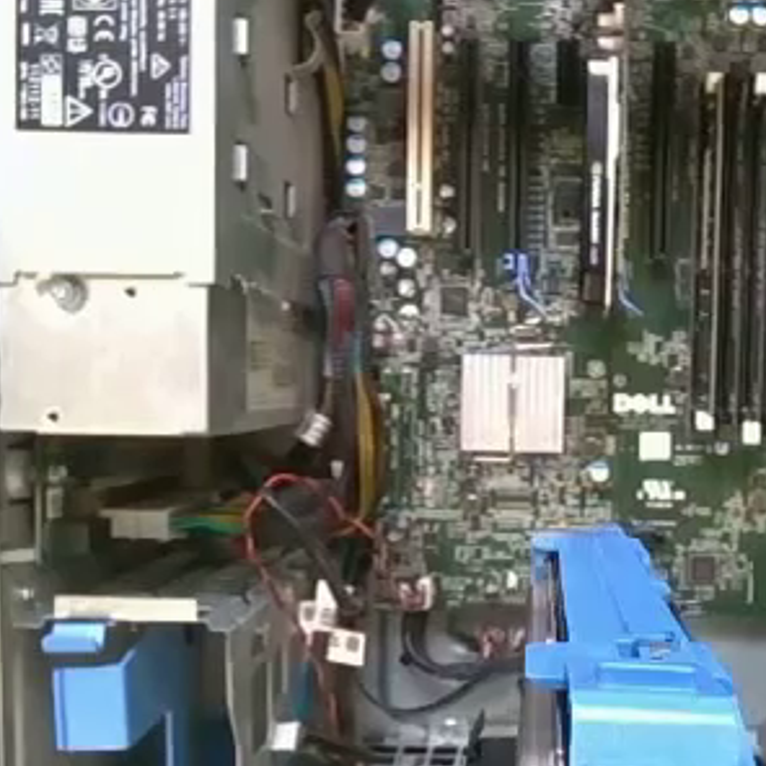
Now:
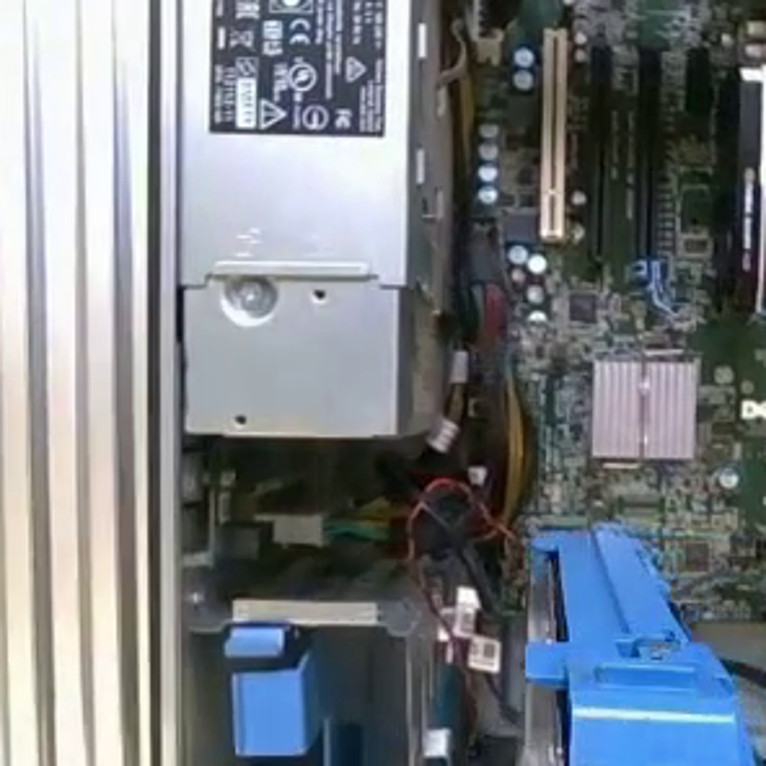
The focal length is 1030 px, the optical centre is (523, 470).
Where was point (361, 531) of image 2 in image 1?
[217, 526]
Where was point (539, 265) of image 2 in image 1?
[409, 258]
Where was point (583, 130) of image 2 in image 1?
[453, 123]
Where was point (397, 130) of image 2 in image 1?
[203, 127]
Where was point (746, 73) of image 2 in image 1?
[593, 66]
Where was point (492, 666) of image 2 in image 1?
[356, 659]
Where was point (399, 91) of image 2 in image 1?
[206, 88]
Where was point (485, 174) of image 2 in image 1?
[353, 167]
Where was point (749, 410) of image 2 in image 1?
[621, 403]
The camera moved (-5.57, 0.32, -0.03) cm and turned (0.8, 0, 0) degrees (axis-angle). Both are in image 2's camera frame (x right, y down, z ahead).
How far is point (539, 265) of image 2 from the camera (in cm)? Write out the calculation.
In image 1: (409, 258)
Lens distortion: small
With the camera's turn undone = (409, 258) rotated by (-0.8, 0, 0) degrees = (409, 273)
Shift in x = 409 - 539 = -130 px
Pixels from centre = 409 - 523 = -114 px
Depth = (focal length * move right - pixels from centre * move ahead) / shift = (1030 * (-5.57) - (-114) * (-0.03)) / (-130) = (-5737.1 - 3.42) / (-130) = -5740.52 / (-130) = 44.2 cm
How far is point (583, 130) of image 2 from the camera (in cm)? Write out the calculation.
In image 1: (453, 123)
Lens distortion: small
With the camera's turn undone = (453, 123) rotated by (-0.8, 0, 0) degrees = (453, 139)
Shift in x = 453 - 583 = -130 px
Pixels from centre = 453 - 523 = -70 px
Depth = (focal length * move right - pixels from centre * move ahead) / shift = (1030 * (-5.57) - (-70) * (-0.03)) / (-130) = (-5737.1 - 2.1) / (-130) = -5739.2 / (-130) = 44.1 cm
